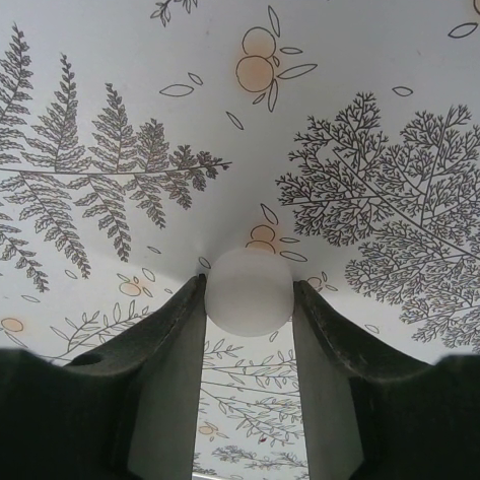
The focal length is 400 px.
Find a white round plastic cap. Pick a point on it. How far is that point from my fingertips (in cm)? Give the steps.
Where the fingertips would meet: pixel (249, 286), depth ~ 14.9 cm
White round plastic cap: pixel (249, 291), depth ~ 13.8 cm
Forward = object depth - fingertip depth = 13.8 - 14.9 = -1.1 cm
Right of the fingertips ~ 0.0 cm
Down from the fingertips ~ 0.1 cm
Straight-line distance = sqrt(forward**2 + right**2 + down**2) = sqrt((-1.1)**2 + 0.0**2 + 0.1**2) = 1.1 cm
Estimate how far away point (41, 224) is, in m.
0.136
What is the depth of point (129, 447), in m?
0.061
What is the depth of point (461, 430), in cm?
3.5
